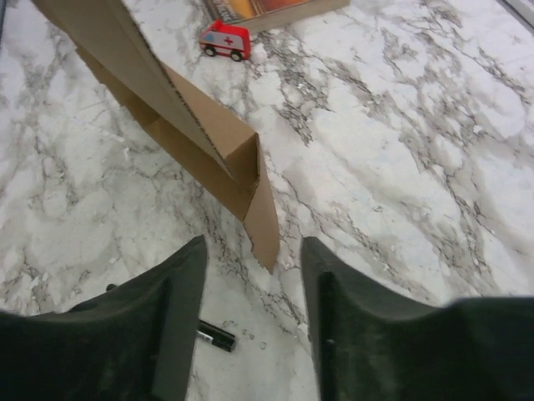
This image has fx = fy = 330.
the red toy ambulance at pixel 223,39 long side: 65 mm
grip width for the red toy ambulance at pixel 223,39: 38 mm
